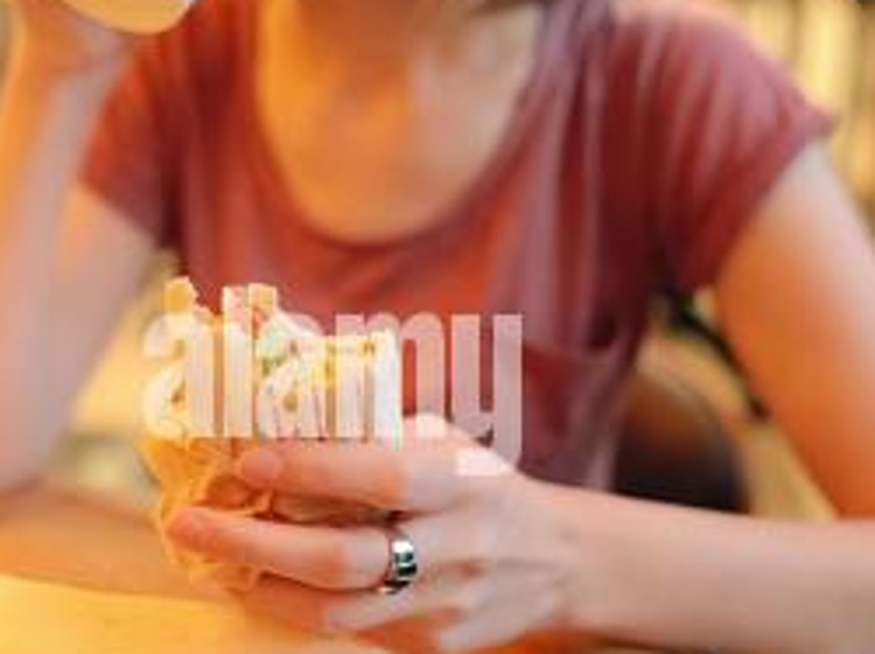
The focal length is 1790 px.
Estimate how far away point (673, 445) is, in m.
0.921
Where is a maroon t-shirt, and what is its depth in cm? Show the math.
Pixel: (526, 225)
Edges: (85, 176), (757, 197)
Size in the image = sqrt((757 - 85)^2 + (197 - 176)^2) = 672 px
Real size ≈ 31.6 cm
Distance from the camera = focal length * real size / size in the image = 1790 * 31.6 / 672 = 84.2 cm
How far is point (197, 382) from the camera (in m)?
0.566
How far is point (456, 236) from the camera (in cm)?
84.0
